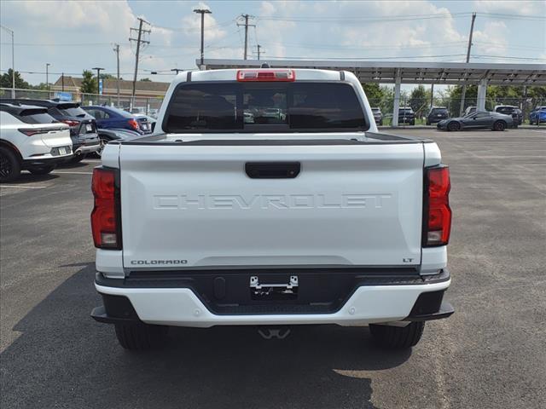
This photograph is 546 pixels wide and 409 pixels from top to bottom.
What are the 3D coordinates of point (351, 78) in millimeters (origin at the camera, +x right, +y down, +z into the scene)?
(712, -1148, 4938)

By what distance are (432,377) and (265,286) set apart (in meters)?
1.47

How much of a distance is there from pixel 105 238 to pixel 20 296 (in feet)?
9.52

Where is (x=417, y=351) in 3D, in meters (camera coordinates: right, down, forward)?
(1.10, 1.12, 4.11)

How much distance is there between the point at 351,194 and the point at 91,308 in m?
3.12

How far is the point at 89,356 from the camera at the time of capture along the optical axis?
13.3 ft

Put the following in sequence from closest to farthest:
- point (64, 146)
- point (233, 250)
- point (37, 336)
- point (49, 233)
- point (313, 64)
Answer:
1. point (233, 250)
2. point (37, 336)
3. point (49, 233)
4. point (64, 146)
5. point (313, 64)

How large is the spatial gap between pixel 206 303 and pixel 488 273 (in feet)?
13.3

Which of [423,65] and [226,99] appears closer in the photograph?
[226,99]

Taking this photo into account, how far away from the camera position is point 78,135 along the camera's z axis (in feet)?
49.3

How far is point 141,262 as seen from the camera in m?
3.04

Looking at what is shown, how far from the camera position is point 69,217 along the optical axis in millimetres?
9141

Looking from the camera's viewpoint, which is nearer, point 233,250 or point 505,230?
point 233,250

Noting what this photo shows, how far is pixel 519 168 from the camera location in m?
15.9

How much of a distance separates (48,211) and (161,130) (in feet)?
18.9

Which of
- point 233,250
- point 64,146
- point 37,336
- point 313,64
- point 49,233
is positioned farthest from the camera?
point 313,64

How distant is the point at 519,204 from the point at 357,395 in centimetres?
792

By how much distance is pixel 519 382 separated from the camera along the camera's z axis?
143 inches

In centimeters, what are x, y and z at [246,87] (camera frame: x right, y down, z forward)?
(-23, -105, 482)

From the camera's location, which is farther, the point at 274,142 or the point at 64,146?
the point at 64,146

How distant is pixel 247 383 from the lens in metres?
3.64

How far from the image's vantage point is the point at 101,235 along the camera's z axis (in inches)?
120

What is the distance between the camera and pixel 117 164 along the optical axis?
9.69 ft
